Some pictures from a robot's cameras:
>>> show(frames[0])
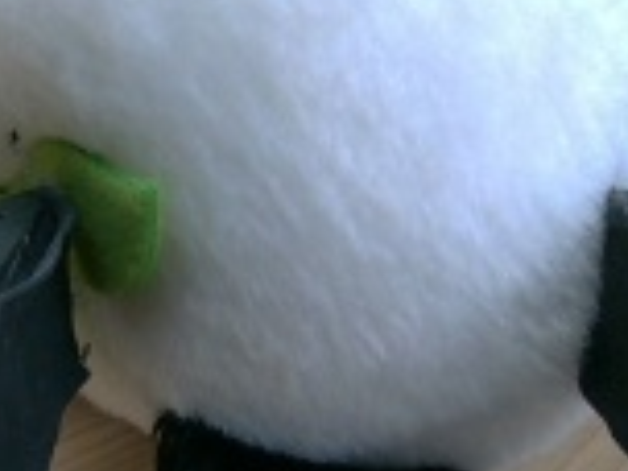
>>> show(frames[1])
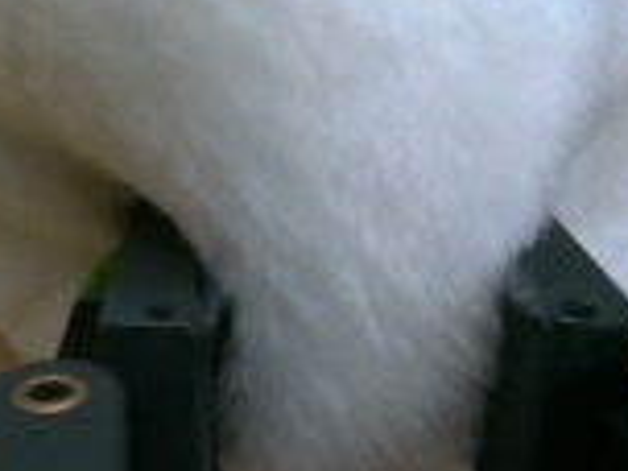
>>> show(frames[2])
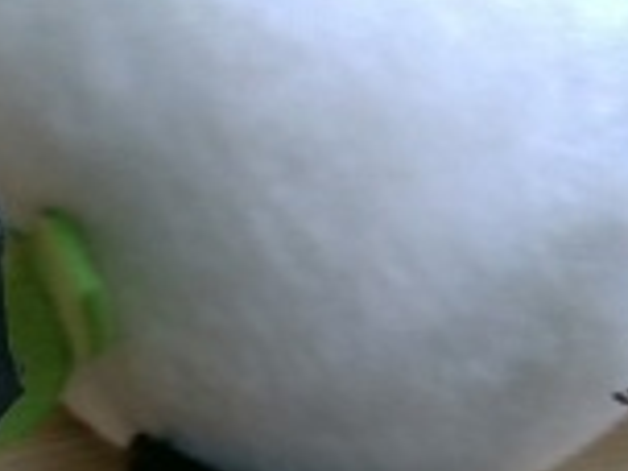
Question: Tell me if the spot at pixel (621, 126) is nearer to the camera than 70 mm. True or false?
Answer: False

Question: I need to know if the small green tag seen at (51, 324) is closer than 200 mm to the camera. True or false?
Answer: True

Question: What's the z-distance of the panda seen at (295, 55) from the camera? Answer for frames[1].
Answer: Roughly 90 mm

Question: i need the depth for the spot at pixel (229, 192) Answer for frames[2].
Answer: Roughly 114 mm

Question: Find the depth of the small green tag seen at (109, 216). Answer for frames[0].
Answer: Roughly 90 mm

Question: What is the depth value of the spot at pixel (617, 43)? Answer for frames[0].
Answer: Roughly 107 mm

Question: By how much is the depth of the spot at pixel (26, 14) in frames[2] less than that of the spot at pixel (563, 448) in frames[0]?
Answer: 68 mm

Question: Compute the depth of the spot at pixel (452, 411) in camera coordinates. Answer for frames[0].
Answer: Roughly 95 mm

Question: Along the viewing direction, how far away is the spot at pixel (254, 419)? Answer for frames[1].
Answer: Roughly 85 mm

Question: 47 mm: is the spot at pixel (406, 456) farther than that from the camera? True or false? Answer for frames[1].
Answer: True

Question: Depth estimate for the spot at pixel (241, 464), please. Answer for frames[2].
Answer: Roughly 131 mm

